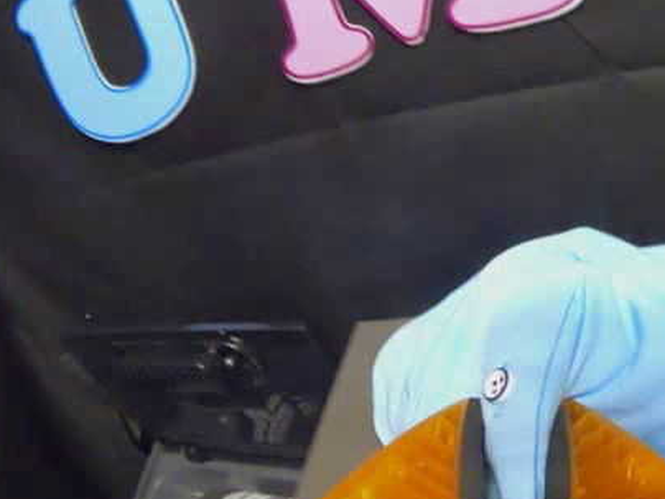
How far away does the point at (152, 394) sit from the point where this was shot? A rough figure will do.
21 inches

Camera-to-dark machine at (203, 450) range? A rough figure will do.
24 inches

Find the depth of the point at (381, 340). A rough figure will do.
14 inches

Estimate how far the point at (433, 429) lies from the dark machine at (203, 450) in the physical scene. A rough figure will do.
23 inches

